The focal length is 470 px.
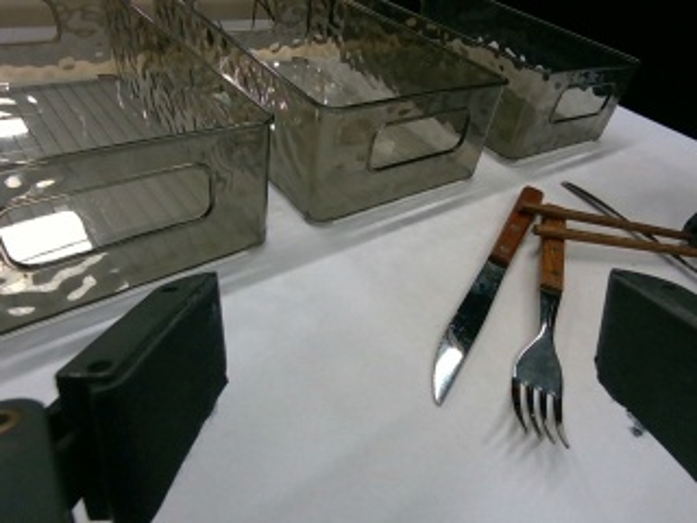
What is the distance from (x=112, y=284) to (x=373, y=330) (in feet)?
0.405

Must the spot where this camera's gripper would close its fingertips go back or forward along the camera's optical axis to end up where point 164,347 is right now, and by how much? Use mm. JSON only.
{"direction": "back", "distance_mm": 39}

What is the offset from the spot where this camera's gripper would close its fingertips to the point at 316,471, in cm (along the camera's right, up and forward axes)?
(-2.8, -7.1, 6.4)

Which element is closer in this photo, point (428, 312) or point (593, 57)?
point (428, 312)

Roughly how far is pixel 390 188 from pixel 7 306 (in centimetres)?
20.9

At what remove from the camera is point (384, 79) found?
1.368 ft

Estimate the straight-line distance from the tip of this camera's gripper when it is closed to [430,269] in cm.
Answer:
16.4

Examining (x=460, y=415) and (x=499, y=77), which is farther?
(x=499, y=77)

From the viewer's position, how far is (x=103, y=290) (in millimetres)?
222

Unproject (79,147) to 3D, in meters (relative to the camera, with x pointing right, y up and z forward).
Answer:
(-0.177, 0.075, 0.320)

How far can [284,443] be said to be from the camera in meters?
0.184

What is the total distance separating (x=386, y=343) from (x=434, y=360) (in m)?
0.024

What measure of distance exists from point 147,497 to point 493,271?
0.235m

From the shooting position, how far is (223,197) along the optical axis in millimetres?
231

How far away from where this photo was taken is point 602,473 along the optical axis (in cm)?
18.8

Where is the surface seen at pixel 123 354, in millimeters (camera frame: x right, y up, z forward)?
(-31, -13, 67)

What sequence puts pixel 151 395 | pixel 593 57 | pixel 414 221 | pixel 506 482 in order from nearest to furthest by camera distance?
pixel 151 395 → pixel 506 482 → pixel 414 221 → pixel 593 57

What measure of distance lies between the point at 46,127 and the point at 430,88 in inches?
10.96

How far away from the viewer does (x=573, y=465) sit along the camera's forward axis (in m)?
0.190

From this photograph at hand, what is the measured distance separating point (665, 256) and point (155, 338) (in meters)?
0.348

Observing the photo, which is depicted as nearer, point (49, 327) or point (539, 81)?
point (49, 327)

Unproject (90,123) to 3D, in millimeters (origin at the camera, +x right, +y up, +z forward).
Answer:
(-184, 99, 346)

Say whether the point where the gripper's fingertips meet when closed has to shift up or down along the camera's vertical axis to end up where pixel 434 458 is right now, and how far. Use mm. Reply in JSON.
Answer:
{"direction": "down", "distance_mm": 71}

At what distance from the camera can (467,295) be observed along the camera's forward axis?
0.848ft

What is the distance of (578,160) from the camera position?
1.356 feet

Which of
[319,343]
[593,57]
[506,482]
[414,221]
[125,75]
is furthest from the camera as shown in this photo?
[593,57]

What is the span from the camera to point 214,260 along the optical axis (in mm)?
253
